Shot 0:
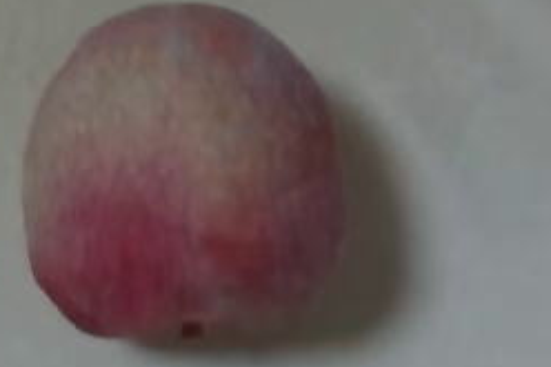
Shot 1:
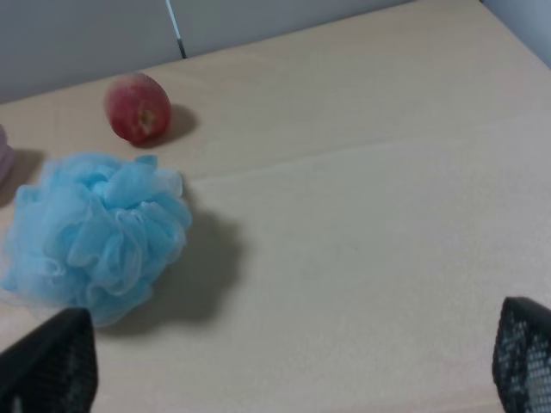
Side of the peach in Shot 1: left.
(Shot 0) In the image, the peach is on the left.
